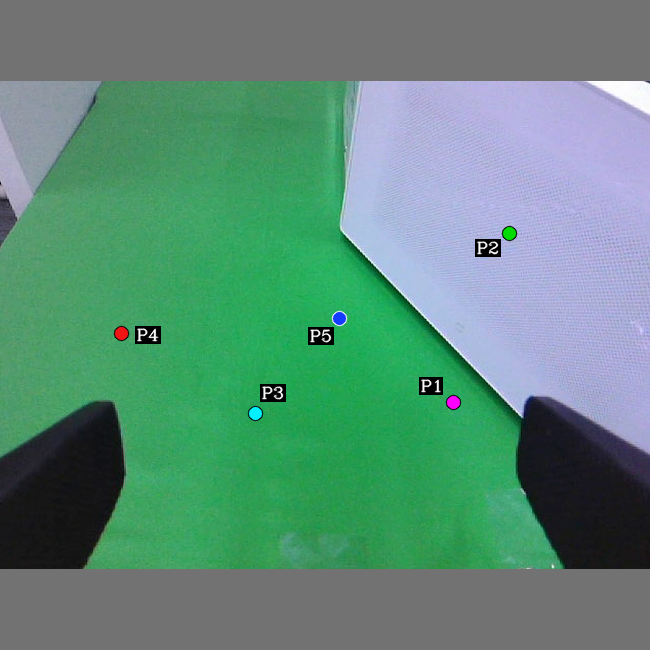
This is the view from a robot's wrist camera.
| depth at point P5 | 18.4 in |
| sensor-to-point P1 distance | 16.5 in |
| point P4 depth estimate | 17.3 in |
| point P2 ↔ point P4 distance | 12.7 in |
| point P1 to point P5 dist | 4.9 in |
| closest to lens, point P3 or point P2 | point P2 |
